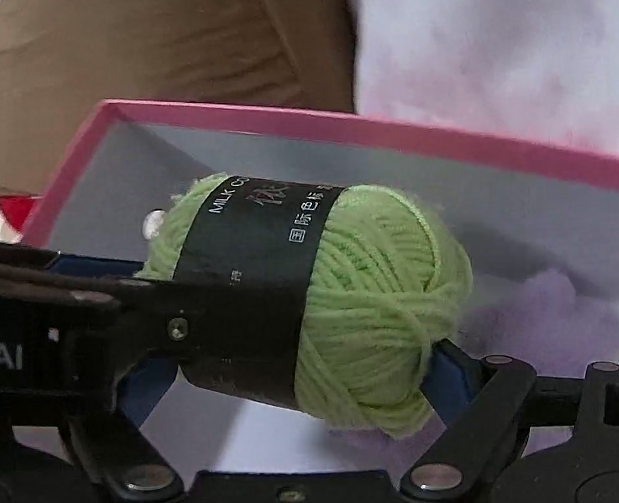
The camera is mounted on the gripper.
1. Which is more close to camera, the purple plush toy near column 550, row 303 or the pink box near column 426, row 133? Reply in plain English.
Checking the purple plush toy near column 550, row 303 against the pink box near column 426, row 133, the one with less depth is the pink box.
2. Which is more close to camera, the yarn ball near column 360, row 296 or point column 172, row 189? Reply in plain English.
Checking the yarn ball near column 360, row 296 against point column 172, row 189, the one with less depth is the yarn ball near column 360, row 296.
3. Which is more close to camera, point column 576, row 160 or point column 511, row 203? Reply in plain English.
Checking point column 576, row 160 against point column 511, row 203, the one with less depth is point column 576, row 160.
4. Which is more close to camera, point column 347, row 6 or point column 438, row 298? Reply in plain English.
Checking point column 347, row 6 against point column 438, row 298, the one with less depth is point column 438, row 298.
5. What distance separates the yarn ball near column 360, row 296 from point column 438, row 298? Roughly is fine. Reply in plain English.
Between the yarn ball near column 360, row 296 and point column 438, row 298, the distance is 21 mm.
